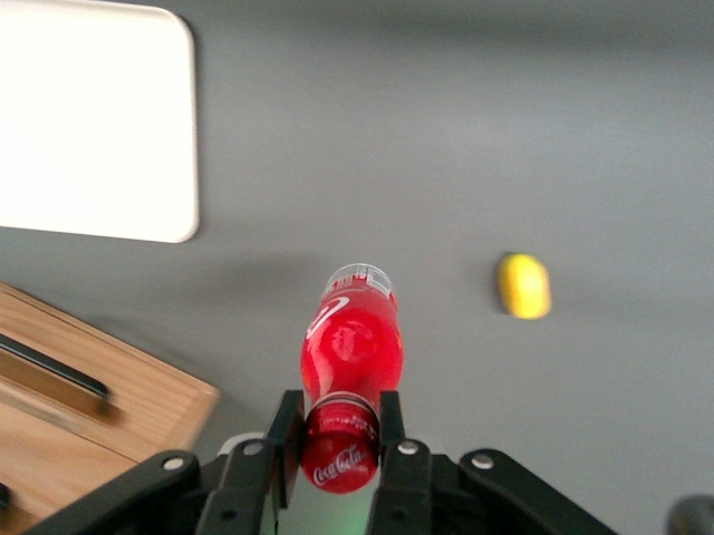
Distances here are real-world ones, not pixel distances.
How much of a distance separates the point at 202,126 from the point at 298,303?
250mm

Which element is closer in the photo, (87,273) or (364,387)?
(364,387)

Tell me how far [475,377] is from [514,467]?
1.789ft

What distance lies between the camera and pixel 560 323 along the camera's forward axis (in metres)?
0.590

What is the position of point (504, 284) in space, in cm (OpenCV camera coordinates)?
(18.2, 2.1, 54.7)

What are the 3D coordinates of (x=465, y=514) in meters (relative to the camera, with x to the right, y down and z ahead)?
(0.023, 0.056, 0.097)

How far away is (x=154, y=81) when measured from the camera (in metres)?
0.488

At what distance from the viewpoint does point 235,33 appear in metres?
0.475

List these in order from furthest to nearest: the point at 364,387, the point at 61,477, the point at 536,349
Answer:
the point at 536,349
the point at 61,477
the point at 364,387

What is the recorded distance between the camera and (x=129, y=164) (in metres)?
0.517

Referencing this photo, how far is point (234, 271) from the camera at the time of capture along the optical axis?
0.564 metres

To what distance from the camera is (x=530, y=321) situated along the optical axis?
589mm

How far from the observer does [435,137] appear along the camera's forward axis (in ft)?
1.678

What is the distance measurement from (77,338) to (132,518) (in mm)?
569

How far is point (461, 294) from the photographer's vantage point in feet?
1.890

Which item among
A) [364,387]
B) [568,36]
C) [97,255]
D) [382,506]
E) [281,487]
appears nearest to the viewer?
[382,506]

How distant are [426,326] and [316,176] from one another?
0.249 meters

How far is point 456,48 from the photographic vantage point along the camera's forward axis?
18.94 inches

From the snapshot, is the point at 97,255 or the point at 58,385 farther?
the point at 97,255

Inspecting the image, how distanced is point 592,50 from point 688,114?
14.3cm

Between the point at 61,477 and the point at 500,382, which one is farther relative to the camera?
the point at 500,382

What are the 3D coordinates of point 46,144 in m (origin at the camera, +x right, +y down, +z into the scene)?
(-0.378, -0.148, 0.509)

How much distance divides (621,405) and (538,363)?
0.503ft
